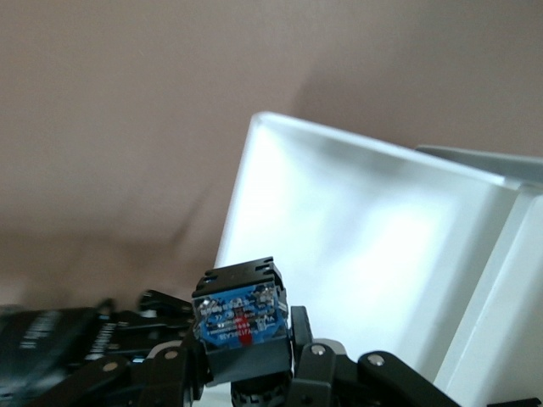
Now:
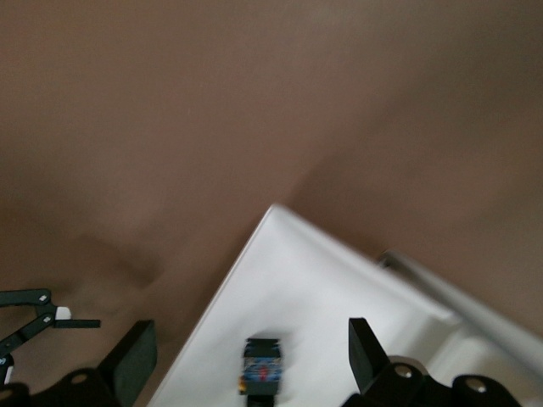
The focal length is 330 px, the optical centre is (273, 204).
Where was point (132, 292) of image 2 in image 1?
[147, 268]
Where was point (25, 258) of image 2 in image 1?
[34, 258]
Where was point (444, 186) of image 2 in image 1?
[470, 47]
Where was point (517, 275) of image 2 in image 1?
out of view
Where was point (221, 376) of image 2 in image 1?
hidden
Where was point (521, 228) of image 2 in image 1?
out of view
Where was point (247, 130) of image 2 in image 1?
[211, 51]
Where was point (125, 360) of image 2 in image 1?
on the gripper
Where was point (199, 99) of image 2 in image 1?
[148, 32]
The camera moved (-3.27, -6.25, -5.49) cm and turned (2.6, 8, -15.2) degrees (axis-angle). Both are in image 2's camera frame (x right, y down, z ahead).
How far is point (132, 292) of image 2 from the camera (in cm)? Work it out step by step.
Match in image 1: (147, 268)
Lens distortion: small
With the camera's turn undone = (147, 268) rotated by (-2.6, -8, 15.2) degrees = (74, 244)
Parallax in x = 74 − 132 = -58 px
Pixels from centre = 74 − 273 = -199 px
Depth = (focal length × move right − pixels from centre × move ahead) ÷ parallax = (330 × (-3.27) − (-199) × (-5.49)) ÷ (-58) = (-1079.1 − 1092.51) ÷ (-58) = -2171.61 ÷ (-58) = 37.4 cm
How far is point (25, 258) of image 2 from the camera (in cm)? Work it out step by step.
Match in image 1: (34, 258)
Lens distortion: small
With the camera's turn undone = (34, 258) rotated by (-2.6, -8, 15.2) degrees = (-55, 201)
Parallax in x = -55 − 25 = -80 px
Pixels from centre = -55 − 273 = -328 px
Depth = (focal length × move right − pixels from centre × move ahead) ÷ parallax = (330 × (-3.27) − (-328) × (-5.49)) ÷ (-80) = (-1079.1 − 1800.72) ÷ (-80) = -2879.82 ÷ (-80) = 36.0 cm
